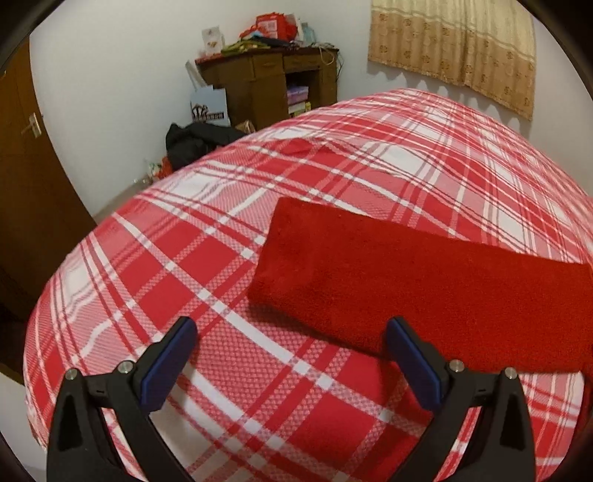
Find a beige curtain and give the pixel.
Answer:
[456, 44]

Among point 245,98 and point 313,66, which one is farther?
point 313,66

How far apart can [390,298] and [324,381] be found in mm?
60

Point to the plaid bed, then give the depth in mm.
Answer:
(222, 296), 132 mm

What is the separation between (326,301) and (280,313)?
2.7 centimetres

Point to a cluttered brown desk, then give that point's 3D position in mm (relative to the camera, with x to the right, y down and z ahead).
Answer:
[267,81], at (-145, -1098, 1146)

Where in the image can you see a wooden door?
(25, 167)

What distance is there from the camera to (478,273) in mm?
129

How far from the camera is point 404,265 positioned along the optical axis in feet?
0.445

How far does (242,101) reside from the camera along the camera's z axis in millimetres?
1225

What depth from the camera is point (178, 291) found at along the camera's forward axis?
134 mm

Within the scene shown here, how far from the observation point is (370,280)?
0.129 metres

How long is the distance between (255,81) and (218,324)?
57.84 inches

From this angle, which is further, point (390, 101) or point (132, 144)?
point (132, 144)

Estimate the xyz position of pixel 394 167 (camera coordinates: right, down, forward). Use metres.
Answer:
(0.116, -0.094, 0.220)

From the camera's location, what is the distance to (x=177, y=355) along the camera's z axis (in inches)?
3.35

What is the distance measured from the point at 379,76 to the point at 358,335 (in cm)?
222.6

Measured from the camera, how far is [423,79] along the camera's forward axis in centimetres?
121.7

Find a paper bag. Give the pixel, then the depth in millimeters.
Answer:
[209,106], 1301 millimeters

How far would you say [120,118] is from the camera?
955mm

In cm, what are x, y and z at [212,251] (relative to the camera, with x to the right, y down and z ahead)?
(-5.5, 0.0, 15.4)

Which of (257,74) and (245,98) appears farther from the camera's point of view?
(245,98)
